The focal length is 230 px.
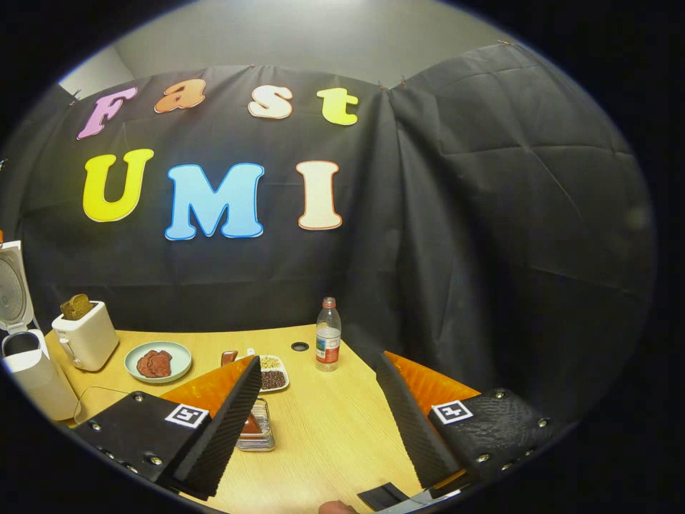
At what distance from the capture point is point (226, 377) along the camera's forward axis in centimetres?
10.0

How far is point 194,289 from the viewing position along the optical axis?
27.16 inches

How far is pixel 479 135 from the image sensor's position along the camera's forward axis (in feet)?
1.811

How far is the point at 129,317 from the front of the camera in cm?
56.5

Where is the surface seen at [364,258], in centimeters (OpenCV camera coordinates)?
(8.5, 0.5, 88.7)

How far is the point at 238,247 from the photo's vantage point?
0.745 meters

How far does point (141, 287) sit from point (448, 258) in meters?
1.104

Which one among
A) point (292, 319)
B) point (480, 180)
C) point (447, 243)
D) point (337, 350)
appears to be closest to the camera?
point (337, 350)

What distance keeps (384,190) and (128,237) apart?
1026mm

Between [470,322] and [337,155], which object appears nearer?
[470,322]

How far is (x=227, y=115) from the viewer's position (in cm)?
67.2

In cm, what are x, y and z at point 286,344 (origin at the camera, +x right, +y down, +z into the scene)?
(-16.7, 30.7, 64.2)

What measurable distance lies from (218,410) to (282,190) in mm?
828

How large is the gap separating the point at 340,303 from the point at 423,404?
32.72 inches

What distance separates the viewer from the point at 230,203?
2.372ft

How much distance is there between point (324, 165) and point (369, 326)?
28.87 inches

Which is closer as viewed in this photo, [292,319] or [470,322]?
[470,322]

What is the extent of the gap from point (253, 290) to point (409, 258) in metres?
0.572

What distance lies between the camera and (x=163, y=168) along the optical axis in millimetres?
592

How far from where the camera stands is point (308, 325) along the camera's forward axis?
2.593ft

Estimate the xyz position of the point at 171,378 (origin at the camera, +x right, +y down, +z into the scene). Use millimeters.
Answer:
(-392, 331, 350)

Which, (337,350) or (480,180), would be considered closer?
(337,350)

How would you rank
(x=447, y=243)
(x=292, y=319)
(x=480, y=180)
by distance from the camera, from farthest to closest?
1. (x=292, y=319)
2. (x=447, y=243)
3. (x=480, y=180)
